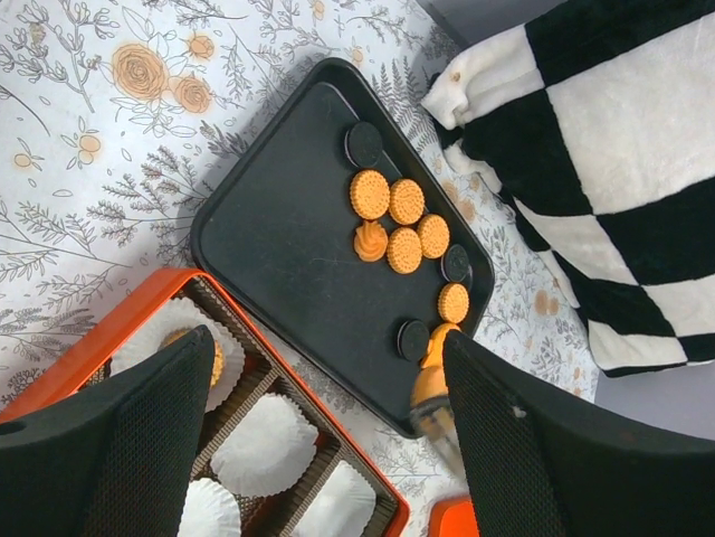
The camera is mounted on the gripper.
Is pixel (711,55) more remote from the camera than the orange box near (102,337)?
Yes
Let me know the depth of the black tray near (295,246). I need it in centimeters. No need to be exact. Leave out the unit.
43
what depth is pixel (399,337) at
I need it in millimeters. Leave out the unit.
513
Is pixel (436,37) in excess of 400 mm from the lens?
Yes
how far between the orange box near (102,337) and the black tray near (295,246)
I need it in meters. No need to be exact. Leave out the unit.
0.18
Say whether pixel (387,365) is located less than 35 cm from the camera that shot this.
No
